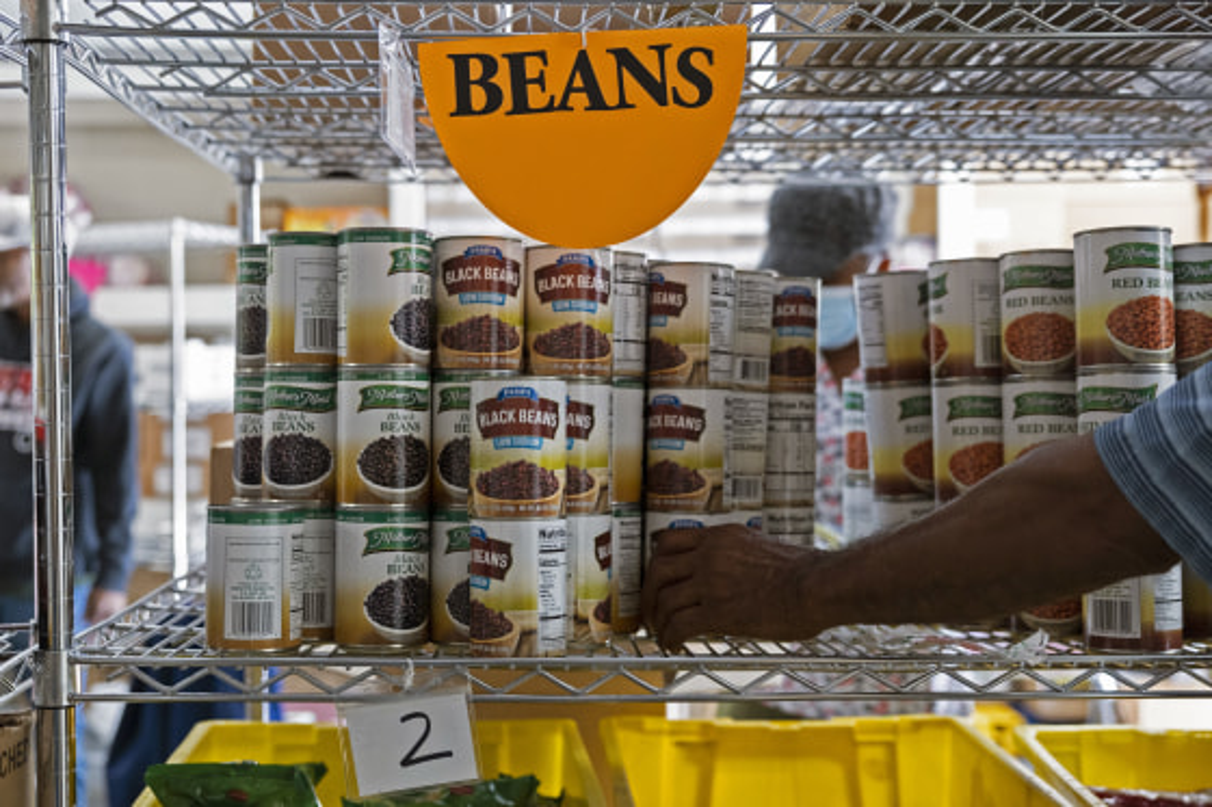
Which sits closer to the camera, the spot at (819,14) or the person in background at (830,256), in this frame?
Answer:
The spot at (819,14)
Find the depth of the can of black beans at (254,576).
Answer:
129.6cm
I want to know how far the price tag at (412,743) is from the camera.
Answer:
125.5cm
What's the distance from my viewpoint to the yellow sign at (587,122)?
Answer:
134.0cm
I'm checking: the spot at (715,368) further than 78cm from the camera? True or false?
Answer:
True
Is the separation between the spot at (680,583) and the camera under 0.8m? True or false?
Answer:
False
